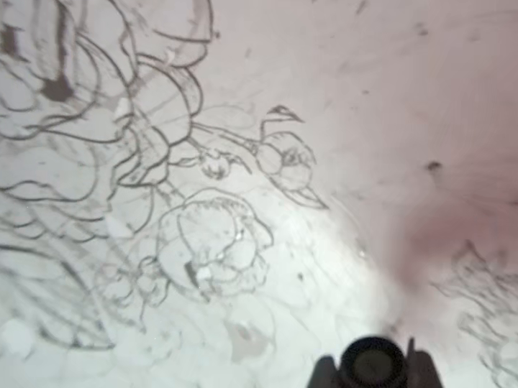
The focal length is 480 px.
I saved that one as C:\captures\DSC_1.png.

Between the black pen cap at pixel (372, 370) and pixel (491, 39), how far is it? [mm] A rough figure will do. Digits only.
63
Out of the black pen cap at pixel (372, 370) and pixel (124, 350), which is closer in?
black pen cap at pixel (372, 370)
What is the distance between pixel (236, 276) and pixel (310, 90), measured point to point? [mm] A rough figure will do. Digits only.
51
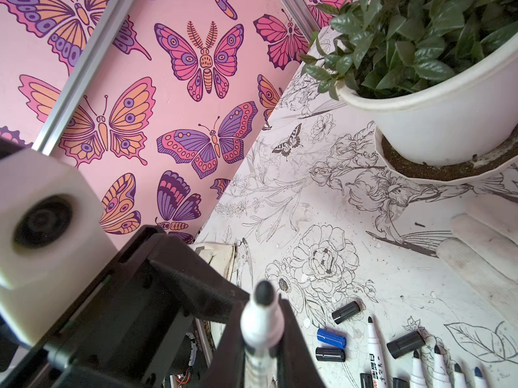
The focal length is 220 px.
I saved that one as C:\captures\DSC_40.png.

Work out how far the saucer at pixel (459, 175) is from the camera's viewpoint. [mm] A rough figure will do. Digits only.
249
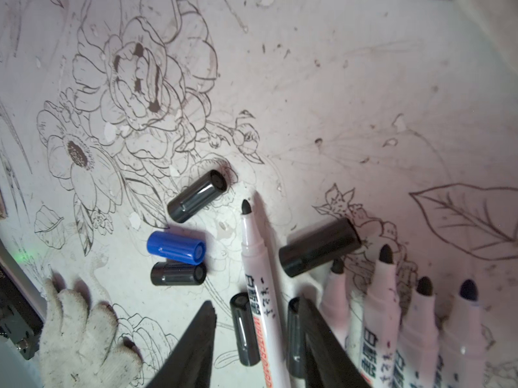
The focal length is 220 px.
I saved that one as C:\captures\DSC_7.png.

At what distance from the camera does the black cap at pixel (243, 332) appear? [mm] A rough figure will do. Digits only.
121
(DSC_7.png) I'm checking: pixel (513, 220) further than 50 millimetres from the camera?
yes
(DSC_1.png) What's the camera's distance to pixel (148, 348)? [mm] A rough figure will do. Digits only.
153
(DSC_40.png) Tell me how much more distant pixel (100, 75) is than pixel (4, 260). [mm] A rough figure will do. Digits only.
401
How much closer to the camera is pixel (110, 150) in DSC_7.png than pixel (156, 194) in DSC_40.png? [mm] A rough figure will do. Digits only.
474
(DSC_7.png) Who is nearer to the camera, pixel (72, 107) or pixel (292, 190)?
pixel (292, 190)
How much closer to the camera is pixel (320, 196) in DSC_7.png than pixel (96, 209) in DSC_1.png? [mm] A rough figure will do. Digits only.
42
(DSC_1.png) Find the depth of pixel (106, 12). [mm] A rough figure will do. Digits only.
119
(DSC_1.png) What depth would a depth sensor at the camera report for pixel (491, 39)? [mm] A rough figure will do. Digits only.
89
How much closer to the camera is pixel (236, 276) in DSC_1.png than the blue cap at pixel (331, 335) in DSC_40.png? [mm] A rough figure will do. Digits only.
144
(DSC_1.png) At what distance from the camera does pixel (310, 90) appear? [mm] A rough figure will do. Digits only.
107
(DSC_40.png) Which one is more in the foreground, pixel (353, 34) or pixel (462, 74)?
pixel (462, 74)
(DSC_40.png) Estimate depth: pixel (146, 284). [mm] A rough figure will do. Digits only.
123
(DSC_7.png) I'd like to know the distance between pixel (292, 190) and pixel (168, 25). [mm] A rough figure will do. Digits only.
100
